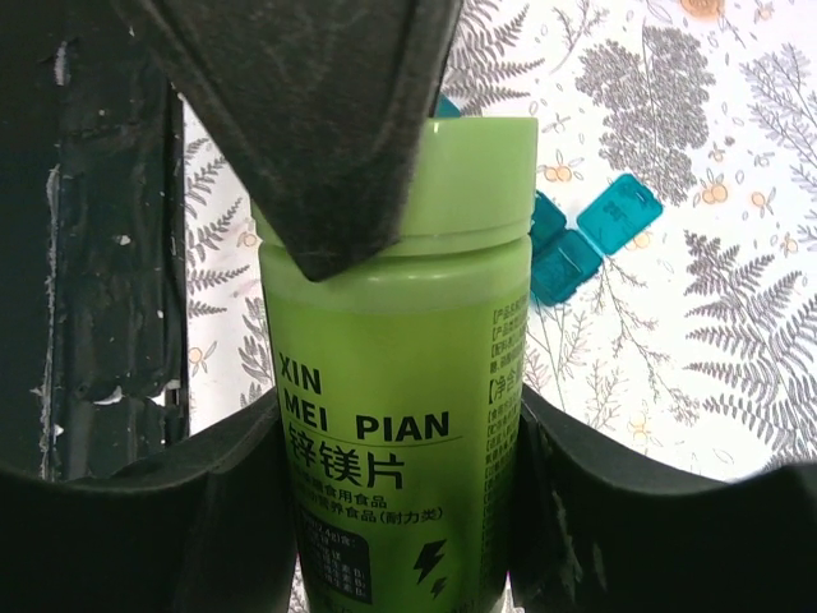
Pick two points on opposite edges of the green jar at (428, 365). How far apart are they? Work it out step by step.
True span ≈ 4.4 cm
Opposite edges: (275, 365), (522, 365)
Span in the image = 522 - 275 = 247 px
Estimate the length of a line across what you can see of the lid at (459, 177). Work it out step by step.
True span ≈ 1.8 cm
Opposite edges: (459, 119), (459, 250)
Span in the image = 250 - 119 = 131 px
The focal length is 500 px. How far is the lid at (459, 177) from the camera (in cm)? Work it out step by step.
Distance = focal length × true span / span in the image = 500 × 1.8 / 131 = 6.9 cm
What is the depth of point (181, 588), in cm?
6.5
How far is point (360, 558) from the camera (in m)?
0.091
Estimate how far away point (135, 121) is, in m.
0.313
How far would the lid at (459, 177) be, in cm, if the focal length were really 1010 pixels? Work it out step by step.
Distance = focal length × true span / span in the image = 1010 × 1.8 / 131 = 13.9 cm
